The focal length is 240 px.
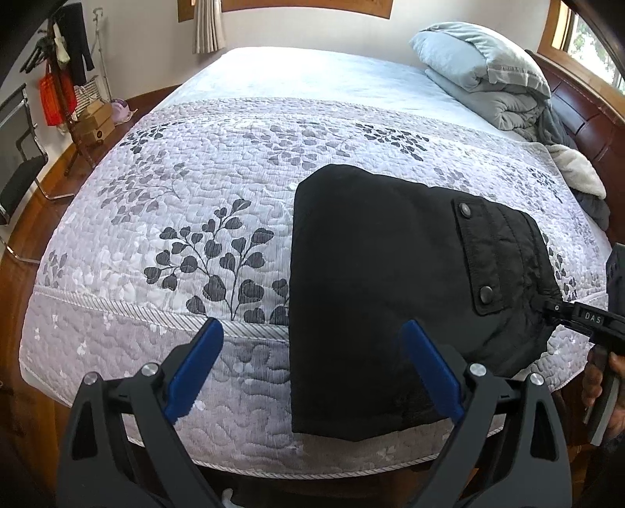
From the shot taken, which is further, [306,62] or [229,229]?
[306,62]

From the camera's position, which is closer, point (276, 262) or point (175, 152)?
point (276, 262)

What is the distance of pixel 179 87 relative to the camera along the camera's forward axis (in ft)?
2.156

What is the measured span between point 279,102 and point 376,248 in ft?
1.802

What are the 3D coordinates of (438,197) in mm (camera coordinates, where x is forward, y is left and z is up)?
(209, -123, 59)

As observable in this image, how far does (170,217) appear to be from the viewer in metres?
0.271

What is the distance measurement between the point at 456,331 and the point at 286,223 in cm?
21.2

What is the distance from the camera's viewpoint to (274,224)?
276 mm

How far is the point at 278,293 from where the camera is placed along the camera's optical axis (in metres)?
0.235

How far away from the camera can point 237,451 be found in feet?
0.496

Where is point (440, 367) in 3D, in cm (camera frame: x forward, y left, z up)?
(7.4, -4.7, -4.0)

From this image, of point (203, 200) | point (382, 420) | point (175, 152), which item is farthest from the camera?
point (175, 152)

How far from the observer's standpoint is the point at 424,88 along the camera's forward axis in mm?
789

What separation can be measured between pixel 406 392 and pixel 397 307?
0.061 m

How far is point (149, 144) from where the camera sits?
1.284 feet

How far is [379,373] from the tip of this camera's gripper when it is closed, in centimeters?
6.4

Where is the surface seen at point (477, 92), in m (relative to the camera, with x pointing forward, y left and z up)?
(0.652, -0.690, 0.699)

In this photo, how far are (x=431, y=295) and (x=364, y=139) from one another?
1.258 feet

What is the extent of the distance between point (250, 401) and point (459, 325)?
0.182 m

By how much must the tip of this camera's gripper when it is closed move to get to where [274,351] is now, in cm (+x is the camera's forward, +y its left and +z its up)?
(7.6, 3.5, -5.0)

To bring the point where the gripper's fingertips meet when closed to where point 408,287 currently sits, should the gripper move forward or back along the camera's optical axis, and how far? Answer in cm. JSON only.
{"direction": "forward", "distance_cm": 3.8}

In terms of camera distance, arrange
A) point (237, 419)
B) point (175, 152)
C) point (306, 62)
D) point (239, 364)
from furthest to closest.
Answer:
point (306, 62), point (175, 152), point (239, 364), point (237, 419)

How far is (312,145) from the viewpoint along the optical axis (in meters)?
0.401

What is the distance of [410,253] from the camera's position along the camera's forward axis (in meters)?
0.182

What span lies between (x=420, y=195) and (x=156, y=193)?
35.5 centimetres

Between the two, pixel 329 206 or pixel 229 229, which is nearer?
pixel 329 206

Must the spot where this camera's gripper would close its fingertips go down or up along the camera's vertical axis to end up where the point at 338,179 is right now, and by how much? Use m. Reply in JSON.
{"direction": "up", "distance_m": 0.111}
